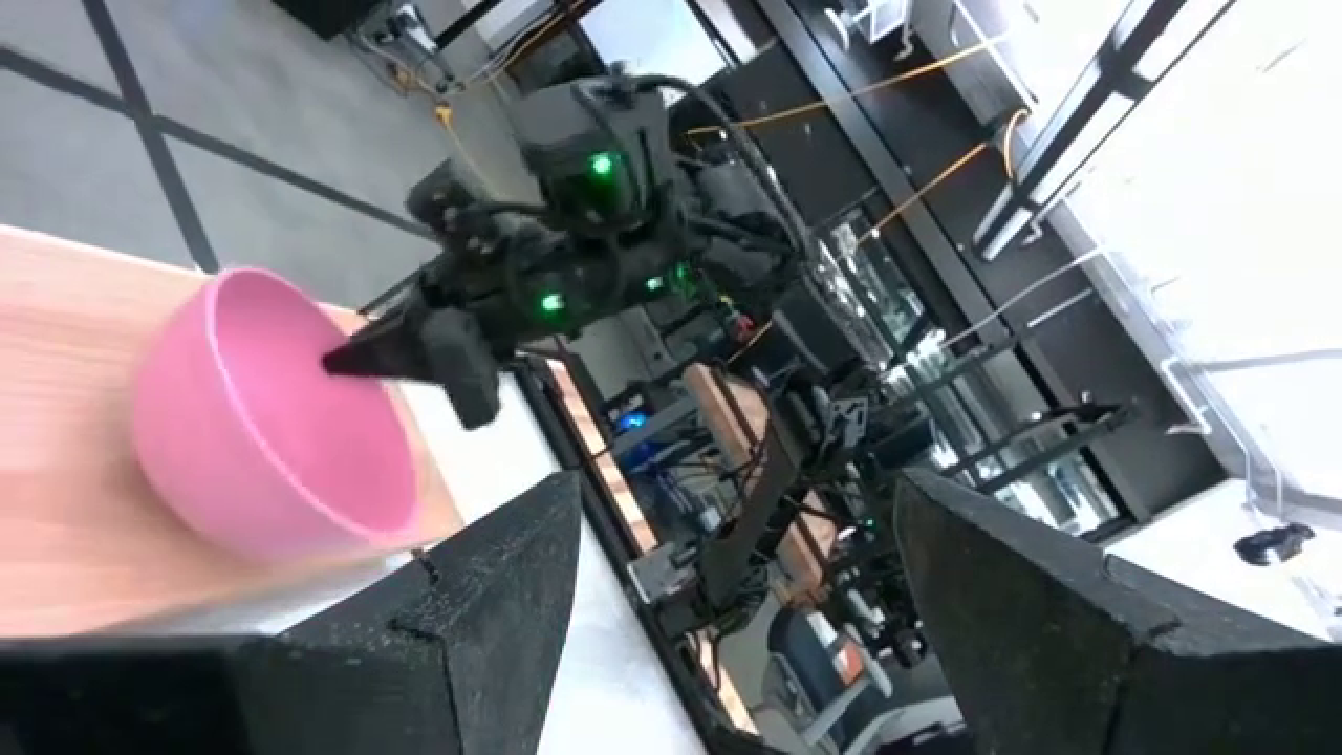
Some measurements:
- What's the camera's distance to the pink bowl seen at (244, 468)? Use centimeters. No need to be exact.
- 26 centimeters.
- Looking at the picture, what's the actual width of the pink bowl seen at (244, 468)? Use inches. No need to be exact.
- Around 5 inches, I'd say.
